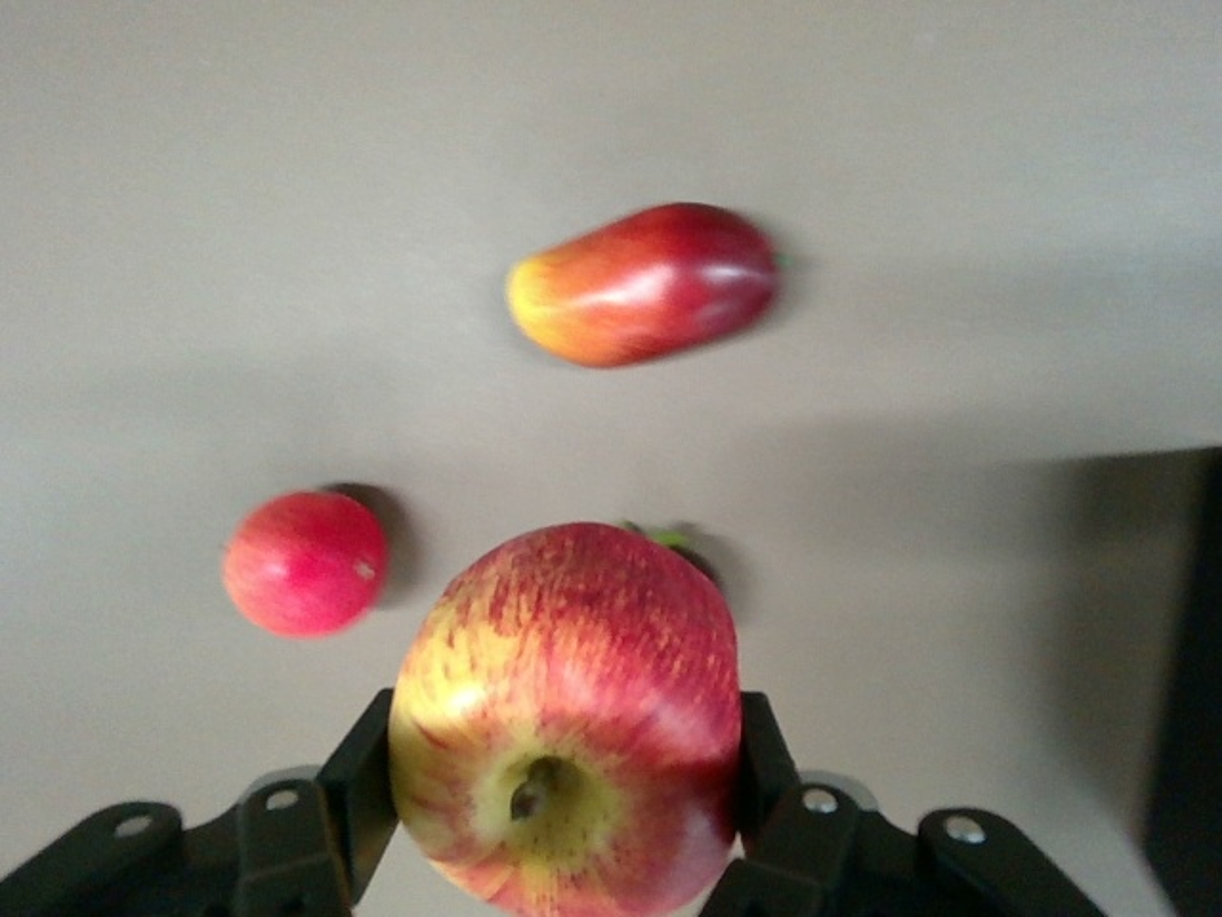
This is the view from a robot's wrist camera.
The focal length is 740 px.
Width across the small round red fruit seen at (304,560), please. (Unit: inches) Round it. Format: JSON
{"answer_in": 3}
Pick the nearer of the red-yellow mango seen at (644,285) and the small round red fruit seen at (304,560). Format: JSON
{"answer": "red-yellow mango"}
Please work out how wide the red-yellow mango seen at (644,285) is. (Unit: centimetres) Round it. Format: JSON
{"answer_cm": 6}
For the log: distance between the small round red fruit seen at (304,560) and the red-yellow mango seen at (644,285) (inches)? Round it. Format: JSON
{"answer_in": 8}
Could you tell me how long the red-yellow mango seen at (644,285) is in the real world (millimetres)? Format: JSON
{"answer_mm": 116}
